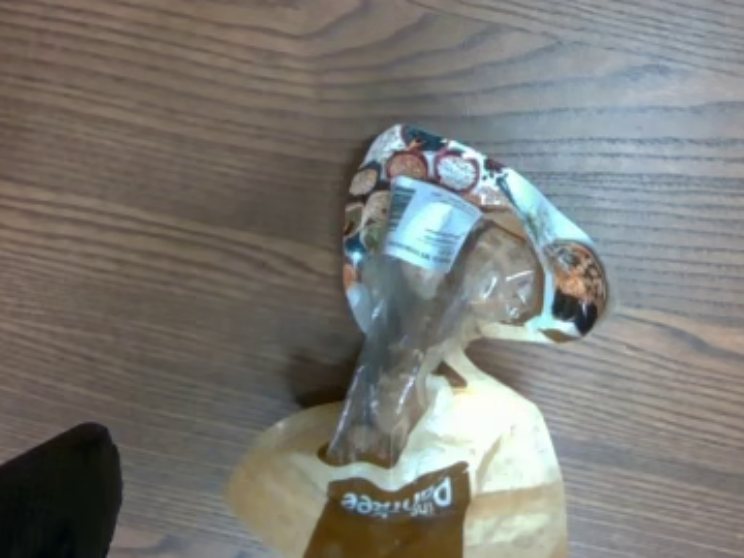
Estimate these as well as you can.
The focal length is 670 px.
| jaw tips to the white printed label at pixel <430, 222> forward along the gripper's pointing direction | 19 centimetres |
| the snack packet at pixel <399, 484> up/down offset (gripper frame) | Down: 16 centimetres |
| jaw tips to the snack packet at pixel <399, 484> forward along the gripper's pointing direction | 14 centimetres |
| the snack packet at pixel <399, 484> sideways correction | Left: 3 centimetres |
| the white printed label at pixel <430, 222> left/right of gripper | Left |
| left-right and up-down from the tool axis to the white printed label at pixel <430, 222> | Left: 1 centimetre; down: 5 centimetres |
